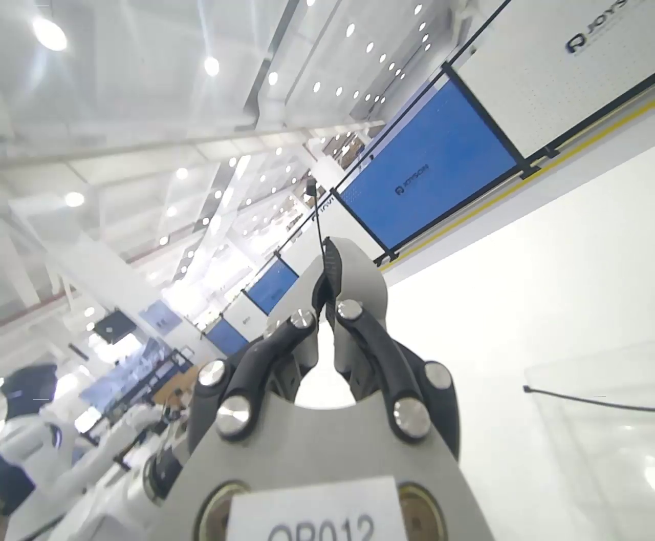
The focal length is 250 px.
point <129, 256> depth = 692 centimeters
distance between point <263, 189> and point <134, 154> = 399 centimeters
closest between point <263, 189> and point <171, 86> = point <171, 86>
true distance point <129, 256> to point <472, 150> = 892 centimeters
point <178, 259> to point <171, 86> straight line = 488 centimeters
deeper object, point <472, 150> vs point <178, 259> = point <178, 259>
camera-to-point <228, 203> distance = 828 centimeters
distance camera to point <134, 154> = 577 centimeters
